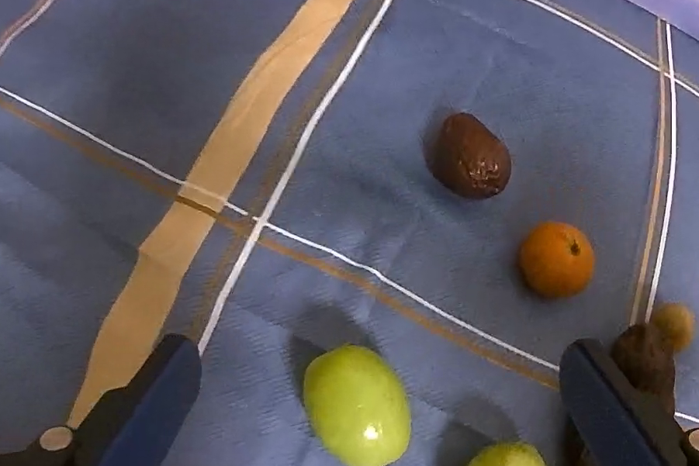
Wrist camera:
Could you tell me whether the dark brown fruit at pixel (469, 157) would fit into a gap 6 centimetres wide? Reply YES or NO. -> YES
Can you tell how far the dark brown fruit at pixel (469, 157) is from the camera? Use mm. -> 216
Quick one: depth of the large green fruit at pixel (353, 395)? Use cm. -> 16
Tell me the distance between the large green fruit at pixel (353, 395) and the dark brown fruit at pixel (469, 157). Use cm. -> 12
